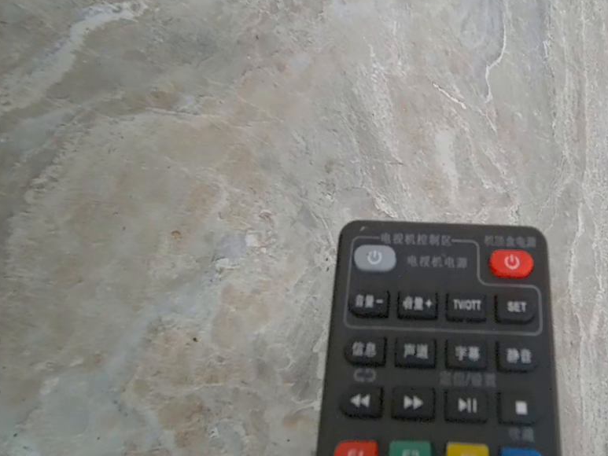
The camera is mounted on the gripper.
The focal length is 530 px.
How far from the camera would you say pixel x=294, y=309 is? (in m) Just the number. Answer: 0.24
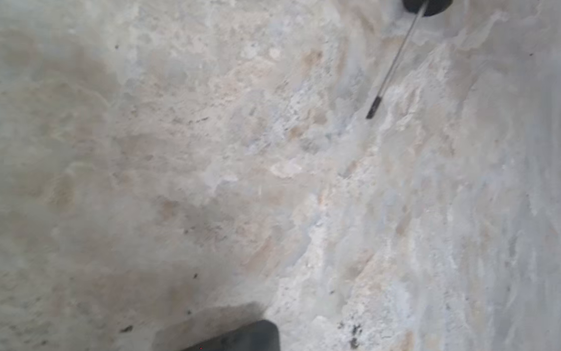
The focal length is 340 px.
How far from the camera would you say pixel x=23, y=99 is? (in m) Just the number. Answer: 0.08
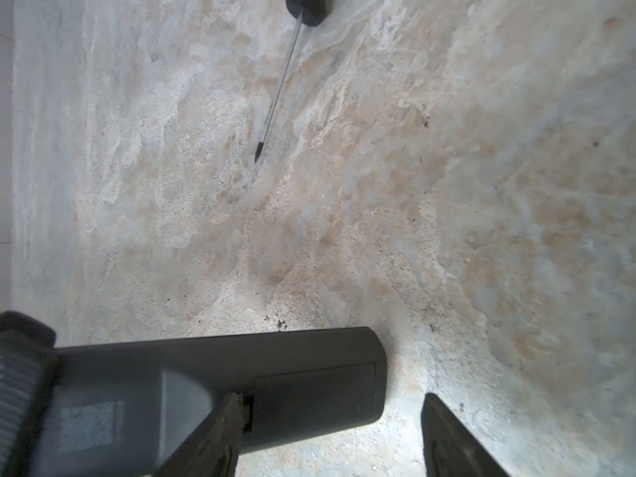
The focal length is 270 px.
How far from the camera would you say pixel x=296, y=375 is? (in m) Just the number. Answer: 0.10
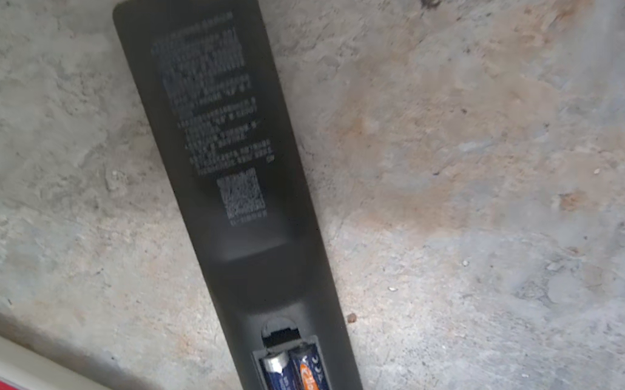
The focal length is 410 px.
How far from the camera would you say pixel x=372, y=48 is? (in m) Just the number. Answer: 0.14
